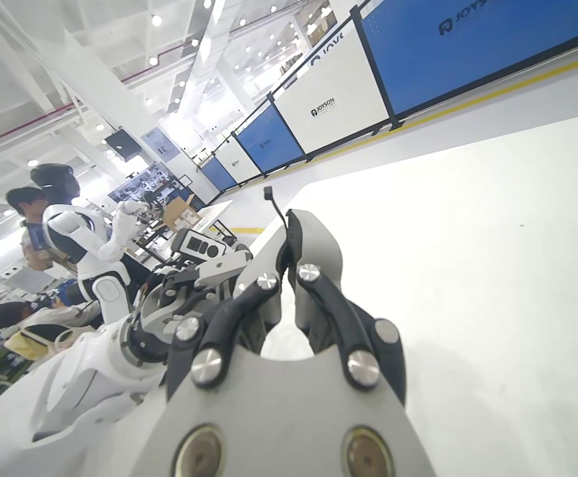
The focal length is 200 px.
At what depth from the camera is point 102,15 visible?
113.00 inches

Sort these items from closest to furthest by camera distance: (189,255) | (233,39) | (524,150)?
(189,255) → (524,150) → (233,39)

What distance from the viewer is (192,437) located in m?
0.045

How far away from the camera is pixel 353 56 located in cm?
202.7

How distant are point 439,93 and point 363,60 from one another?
2.602 ft

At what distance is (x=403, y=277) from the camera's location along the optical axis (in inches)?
10.81

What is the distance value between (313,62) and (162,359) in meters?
2.947

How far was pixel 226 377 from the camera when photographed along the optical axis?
56 mm

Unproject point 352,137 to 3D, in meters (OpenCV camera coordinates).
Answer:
(0.671, -1.141, 2.637)

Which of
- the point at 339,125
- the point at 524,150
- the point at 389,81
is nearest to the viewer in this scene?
the point at 524,150

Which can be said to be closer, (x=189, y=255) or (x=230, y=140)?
(x=189, y=255)

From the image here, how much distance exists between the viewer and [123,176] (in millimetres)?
4045

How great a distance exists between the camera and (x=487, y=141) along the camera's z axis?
0.377 meters

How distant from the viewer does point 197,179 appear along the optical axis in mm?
4226

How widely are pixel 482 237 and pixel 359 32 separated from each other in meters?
2.420

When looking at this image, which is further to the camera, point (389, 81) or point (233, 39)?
point (233, 39)

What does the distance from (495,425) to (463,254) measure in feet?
0.534

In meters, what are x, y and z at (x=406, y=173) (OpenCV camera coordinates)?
(0.235, -0.114, 0.449)

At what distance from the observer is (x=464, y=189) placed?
1.064ft

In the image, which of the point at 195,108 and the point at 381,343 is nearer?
the point at 381,343

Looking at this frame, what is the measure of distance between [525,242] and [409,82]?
7.633 feet

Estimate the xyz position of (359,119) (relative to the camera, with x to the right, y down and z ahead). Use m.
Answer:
(0.694, -1.263, 2.424)

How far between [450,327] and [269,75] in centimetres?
647.9
